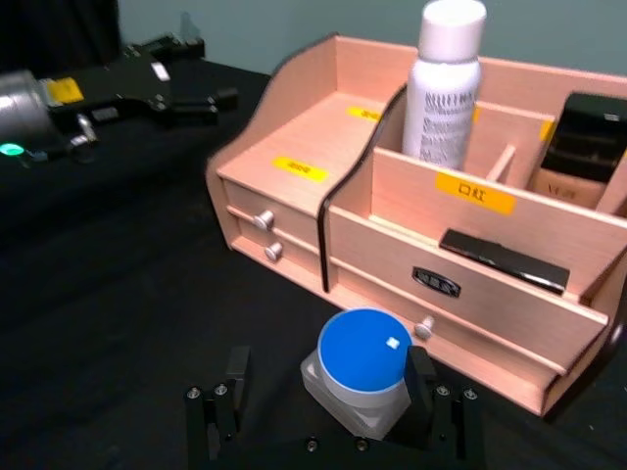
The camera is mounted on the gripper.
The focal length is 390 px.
Q1. how about the black table at (117, 295), is it farther than 60cm from the camera
Reply YES or NO.
A1. NO

Q2. When you look at this photo, can you tell me which of the two, pixel (363, 191) or the blue-lidded jar at (362, 376), is positioned farther away from the camera that took it?
A2. pixel (363, 191)

Q3. How far away does the tiered storage box at (293, 211) sit from the point where this was shot? Answer in centimetres. A rough figure will do.
A3. 28cm

Q4. distance camera pixel (445, 162)
Answer in centimetres. A rough figure will do.
A4. 26cm

